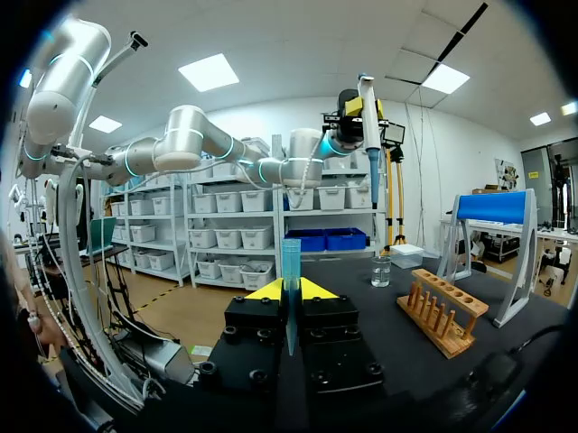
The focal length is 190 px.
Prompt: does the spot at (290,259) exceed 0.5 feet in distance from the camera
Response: no

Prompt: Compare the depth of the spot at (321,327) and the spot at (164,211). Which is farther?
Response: the spot at (164,211)

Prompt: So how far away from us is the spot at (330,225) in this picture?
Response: 8.1 feet

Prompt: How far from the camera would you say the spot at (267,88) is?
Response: 7.3 feet

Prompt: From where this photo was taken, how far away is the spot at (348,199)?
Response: 6.4 feet

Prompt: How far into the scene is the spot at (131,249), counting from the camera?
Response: 7.4 feet

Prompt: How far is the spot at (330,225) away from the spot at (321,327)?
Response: 8.1 feet

